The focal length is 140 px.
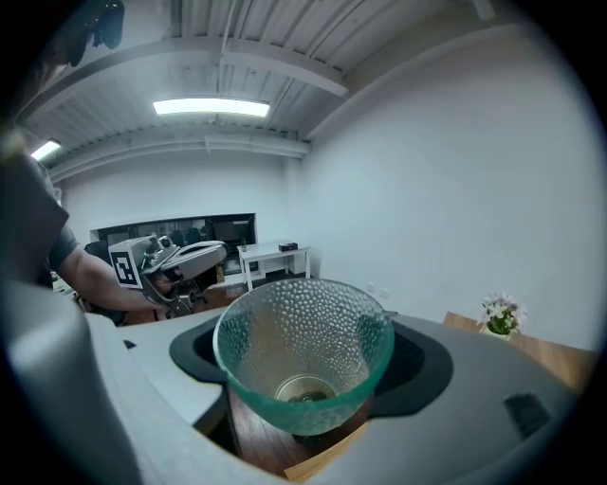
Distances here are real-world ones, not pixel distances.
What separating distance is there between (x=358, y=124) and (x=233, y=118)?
2.001m

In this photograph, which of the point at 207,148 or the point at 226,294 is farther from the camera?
the point at 226,294

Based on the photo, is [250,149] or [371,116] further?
[250,149]

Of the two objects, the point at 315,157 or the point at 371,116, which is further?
the point at 315,157

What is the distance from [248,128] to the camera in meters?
2.138

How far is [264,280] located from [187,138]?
105.77 inches

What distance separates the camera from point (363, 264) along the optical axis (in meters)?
1.573

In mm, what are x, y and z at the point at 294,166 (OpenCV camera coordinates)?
(-175, -1410, 2520)

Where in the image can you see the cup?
(303,331)

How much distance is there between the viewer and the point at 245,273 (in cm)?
265.8

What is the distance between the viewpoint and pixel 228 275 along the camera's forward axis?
2.788 m

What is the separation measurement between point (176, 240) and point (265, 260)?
5.803 feet

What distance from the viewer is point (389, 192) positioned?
119.0cm

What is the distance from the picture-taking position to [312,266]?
2583 mm

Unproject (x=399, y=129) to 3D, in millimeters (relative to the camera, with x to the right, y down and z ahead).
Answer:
(845, -989, 936)

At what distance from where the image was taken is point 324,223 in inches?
83.97

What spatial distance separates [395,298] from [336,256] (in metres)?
0.959

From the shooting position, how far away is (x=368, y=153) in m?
1.296
